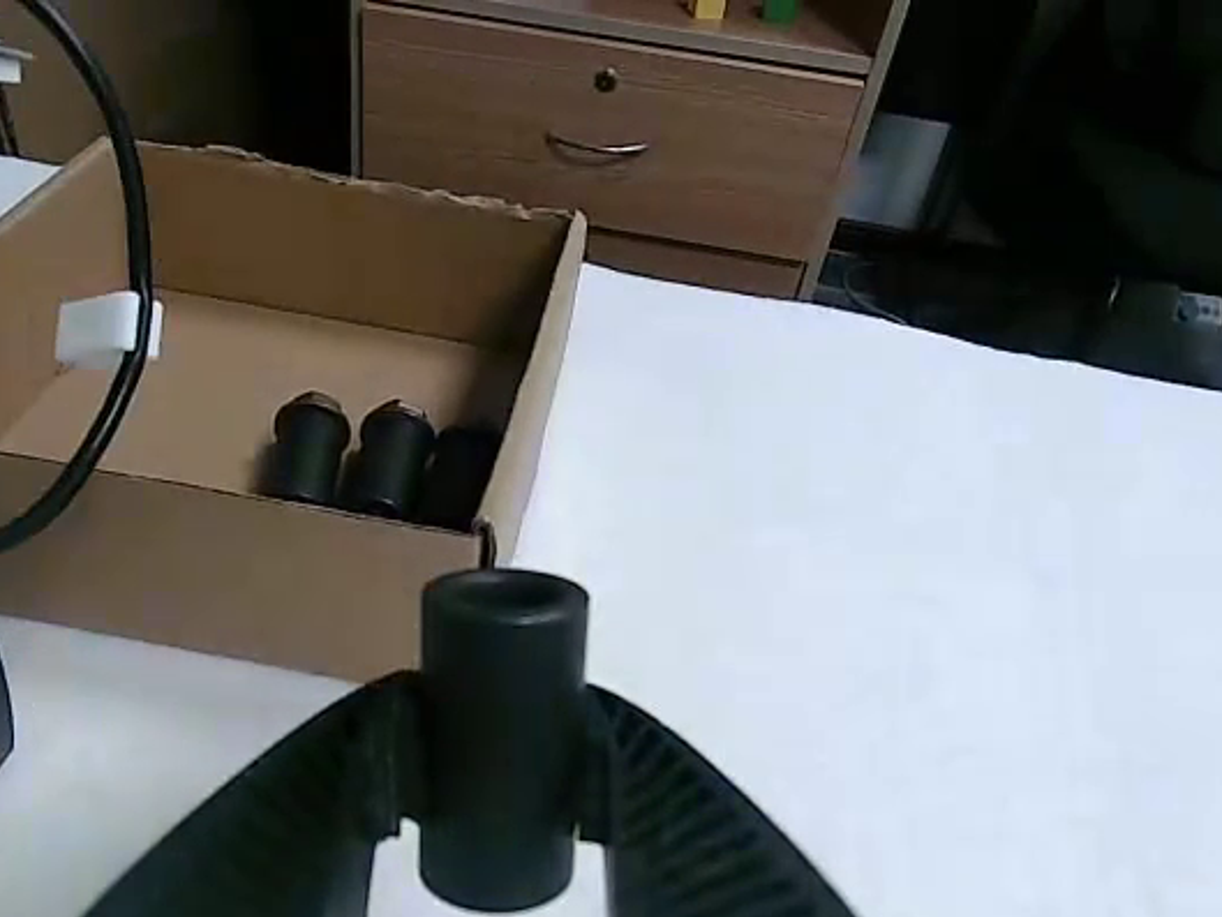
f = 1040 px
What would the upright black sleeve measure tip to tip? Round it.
4 centimeters
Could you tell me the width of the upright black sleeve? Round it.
2 centimeters
